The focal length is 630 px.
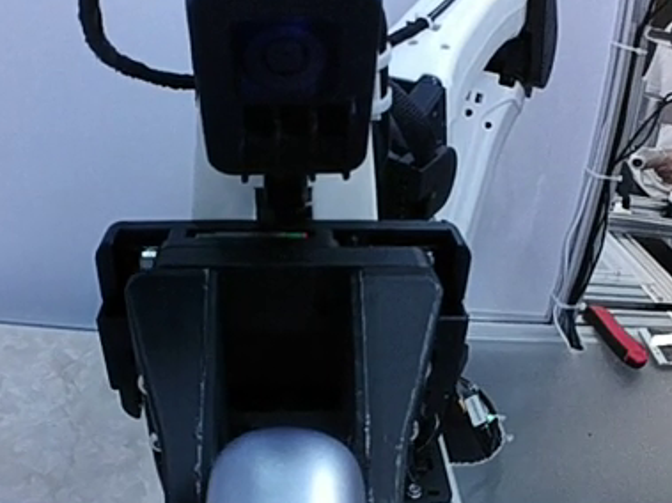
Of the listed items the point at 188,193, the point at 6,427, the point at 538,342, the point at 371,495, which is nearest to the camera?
the point at 371,495

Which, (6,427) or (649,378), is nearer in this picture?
(6,427)

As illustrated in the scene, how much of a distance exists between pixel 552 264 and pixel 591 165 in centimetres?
13.6

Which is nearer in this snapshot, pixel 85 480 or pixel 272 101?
pixel 272 101

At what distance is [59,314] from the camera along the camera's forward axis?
2.419 feet

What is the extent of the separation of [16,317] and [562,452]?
0.667 m

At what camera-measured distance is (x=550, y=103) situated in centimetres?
66.6

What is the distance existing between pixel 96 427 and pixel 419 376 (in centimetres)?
49.0

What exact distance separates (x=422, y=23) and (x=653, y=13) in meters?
0.425

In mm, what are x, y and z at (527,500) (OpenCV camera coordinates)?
(173, 217, 509)

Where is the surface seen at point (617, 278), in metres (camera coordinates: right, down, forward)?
(0.448, 0.040, 0.928)

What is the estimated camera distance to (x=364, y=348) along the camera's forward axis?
0.424 feet

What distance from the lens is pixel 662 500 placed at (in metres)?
0.512

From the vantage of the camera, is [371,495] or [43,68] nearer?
[371,495]

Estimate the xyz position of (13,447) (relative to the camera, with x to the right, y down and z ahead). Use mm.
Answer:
(-286, 175, 489)

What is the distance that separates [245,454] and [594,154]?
688mm

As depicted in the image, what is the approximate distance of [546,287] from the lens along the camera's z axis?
30.46 inches

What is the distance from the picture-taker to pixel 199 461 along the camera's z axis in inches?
4.22

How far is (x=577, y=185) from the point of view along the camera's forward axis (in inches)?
28.05

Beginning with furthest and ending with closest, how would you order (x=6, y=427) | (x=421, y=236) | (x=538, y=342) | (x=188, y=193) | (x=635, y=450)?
1. (x=538, y=342)
2. (x=188, y=193)
3. (x=635, y=450)
4. (x=6, y=427)
5. (x=421, y=236)

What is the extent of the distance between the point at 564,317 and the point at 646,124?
264mm

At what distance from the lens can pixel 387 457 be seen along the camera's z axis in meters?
0.113

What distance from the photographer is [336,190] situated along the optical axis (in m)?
0.174
